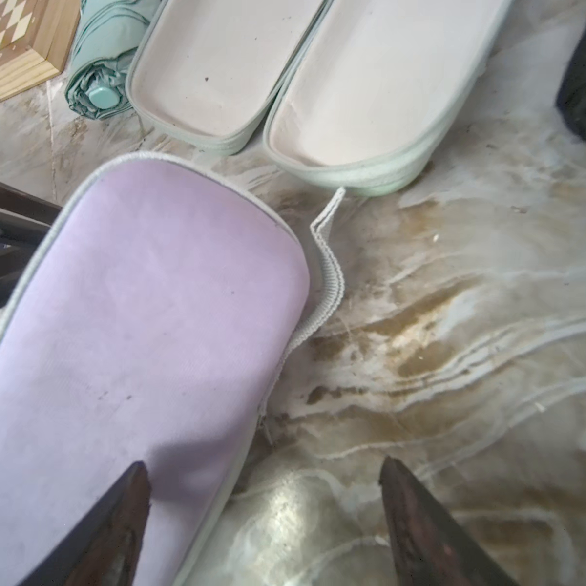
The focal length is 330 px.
### Do you know how far the fingertips are from the mint green umbrella?
27.3 cm

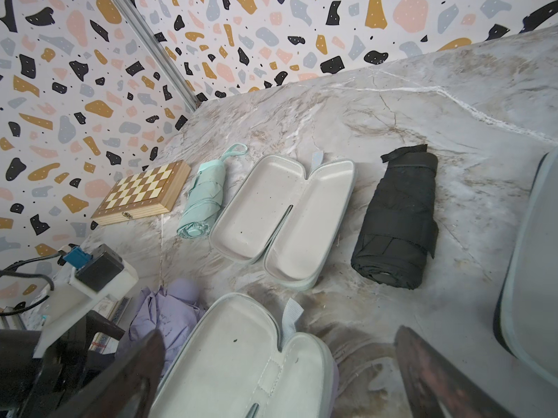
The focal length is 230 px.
### Do you know how far the fingertips are from the mint green umbrella?
34.0 cm

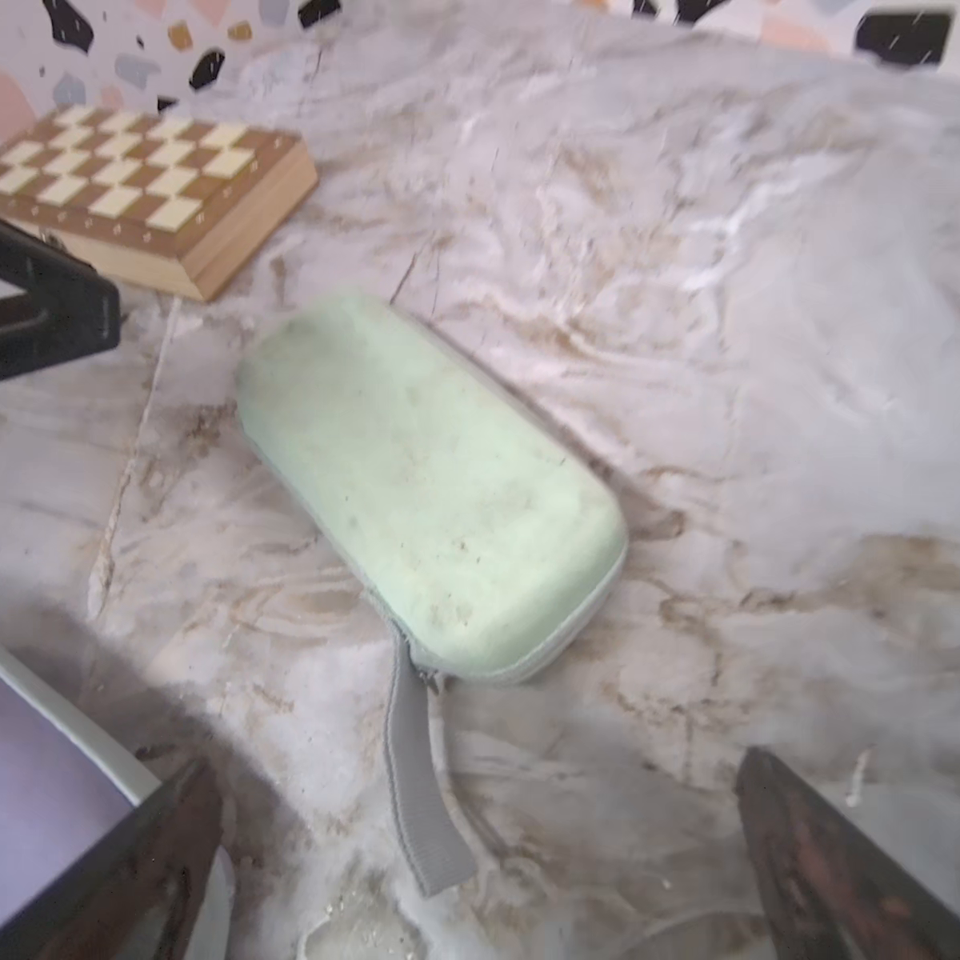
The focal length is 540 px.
### Do you know how far the fingertips are from the checkered chessboard box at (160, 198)?
36.9 cm

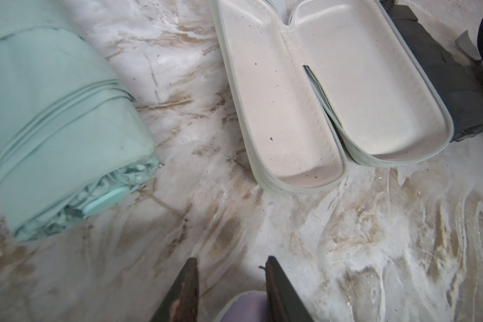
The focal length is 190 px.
### Do you know how far the fingertips are from the mint green umbrella?
9.7 cm

